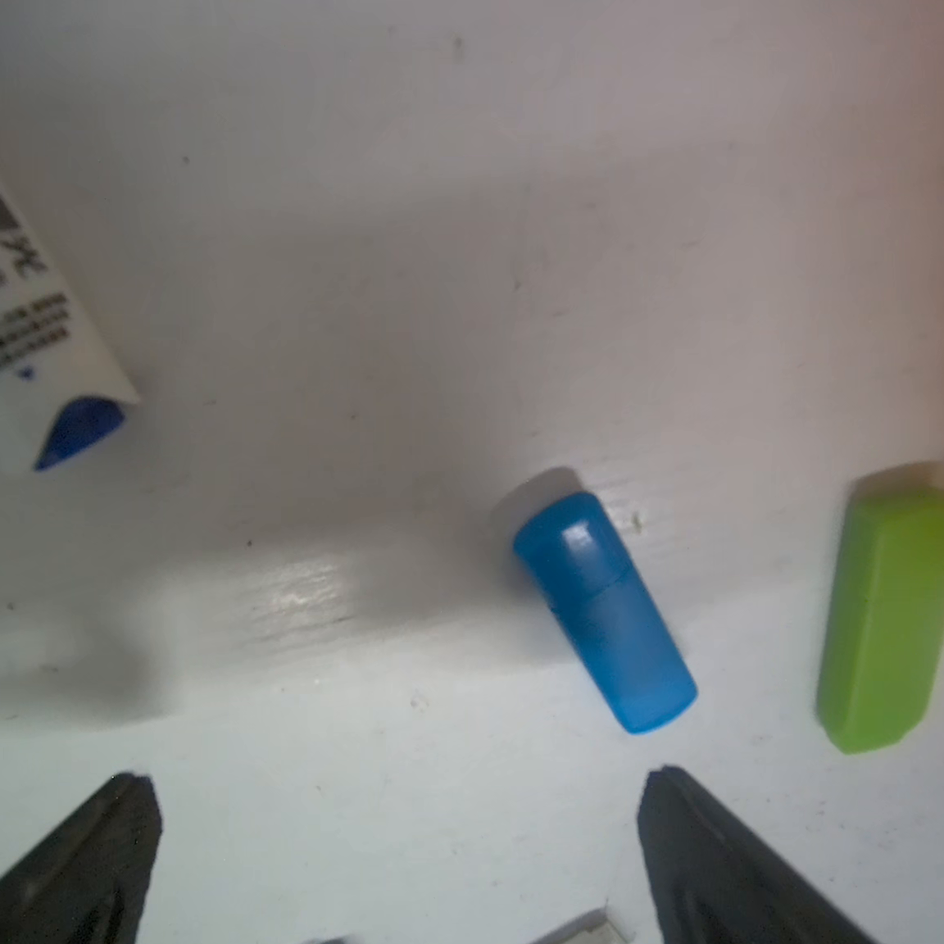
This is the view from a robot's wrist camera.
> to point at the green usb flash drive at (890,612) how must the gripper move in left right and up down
right by 9.3 centimetres, up by 2.0 centimetres
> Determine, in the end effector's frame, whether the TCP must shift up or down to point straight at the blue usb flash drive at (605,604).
up
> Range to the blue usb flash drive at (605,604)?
9.8 centimetres
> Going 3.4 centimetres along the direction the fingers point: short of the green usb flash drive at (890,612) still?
no
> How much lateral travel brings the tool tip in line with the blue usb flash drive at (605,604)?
right by 3.5 centimetres
